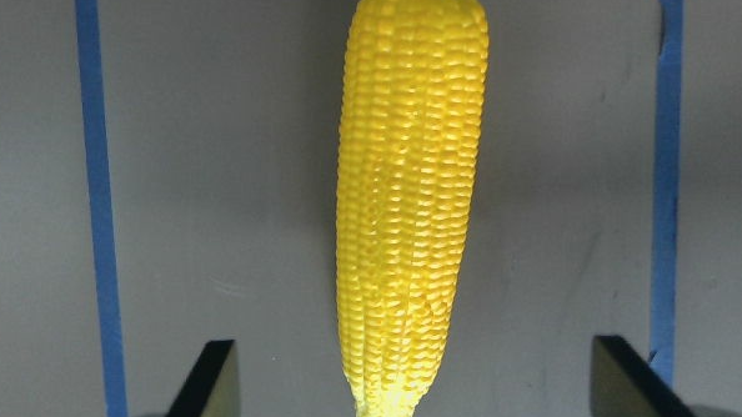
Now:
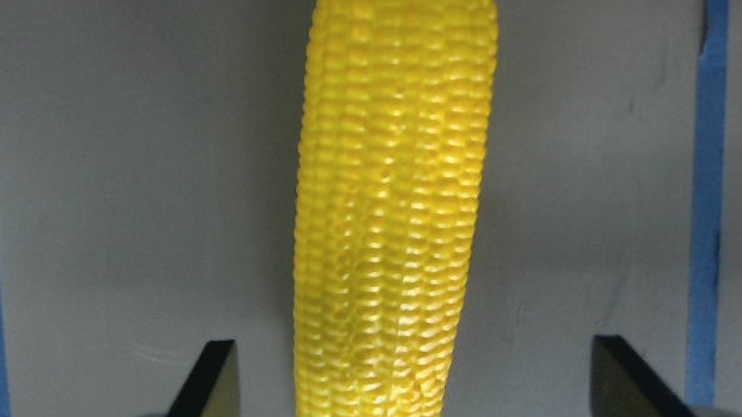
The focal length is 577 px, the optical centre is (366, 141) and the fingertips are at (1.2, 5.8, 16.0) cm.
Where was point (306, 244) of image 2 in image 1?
[345, 199]
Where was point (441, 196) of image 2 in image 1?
[444, 164]
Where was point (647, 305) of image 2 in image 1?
[618, 256]
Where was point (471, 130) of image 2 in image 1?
[467, 115]
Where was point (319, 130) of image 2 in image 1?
[354, 116]
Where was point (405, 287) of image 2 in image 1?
[417, 230]
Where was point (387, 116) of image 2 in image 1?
[403, 105]
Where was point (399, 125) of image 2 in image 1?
[412, 111]
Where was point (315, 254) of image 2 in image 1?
[352, 206]
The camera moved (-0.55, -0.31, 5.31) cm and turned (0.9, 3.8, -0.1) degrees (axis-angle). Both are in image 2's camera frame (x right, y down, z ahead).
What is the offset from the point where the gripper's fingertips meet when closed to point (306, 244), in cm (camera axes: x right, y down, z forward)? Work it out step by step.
In image 1: (345, 199)
Lens distortion: small
Without the rotation = (345, 199) rotated by (-0.9, -3.8, 0.1) degrees = (306, 208)
Shift in y = 208 − 244 = -36 px
Pixels from centre = 208 − 141 = 67 px
Depth = (focal length × move down − pixels from centre × move ahead) / shift = (577 × (-0.31) − 67 × 5.31) / (-36) = (-178.87 − 355.77) / (-36) = -534.64 / (-36) = 14.9 cm
Right of the camera = (x − centre x) × depth / focal length = (306 − 366) × 14.9 / 577 = -1.5 cm
Down from the camera = (y − centre y) × depth / focal length = (244 − 141) × 14.9 / 577 = 2.7 cm
Offset = (right, down, depth) − fingertips = (-1.5, 2.7, 14.9) − (1.2, 5.8, 16.0) = (-2.7, -3.1, -1.1) cm
If I closed now, would that point be between the fingertips? no
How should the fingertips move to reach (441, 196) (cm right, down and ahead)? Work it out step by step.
In image 1: (444, 164)
Lens distortion: small
Without the rotation = (444, 164) rotated by (-0.9, -3.8, 0.1) degrees = (405, 173)
Shift in x = 405 − 441 = -36 px
Pixels from centre = 405 − 366 = 39 px
Depth = (focal length × move right − pixels from centre × move ahead) / shift = (577 × (-0.55) − 39 × 5.31) / (-36) = (-317.35 − 207.09) / (-36) = -524.44 / (-36) = 14.6 cm
Right of the camera = (x − centre x) × depth / focal length = (441 − 366) × 14.6 / 577 = 1.9 cm
Down from the camera = (y − centre y) × depth / focal length = (196 − 141) × 14.6 / 577 = 1.4 cm
Offset = (right, down, depth) − fingertips = (1.9, 1.4, 14.6) − (1.2, 5.8, 16.0) = (0.7, -4.4, -1.4) cm
If I closed now, would that point be between the fingertips? no
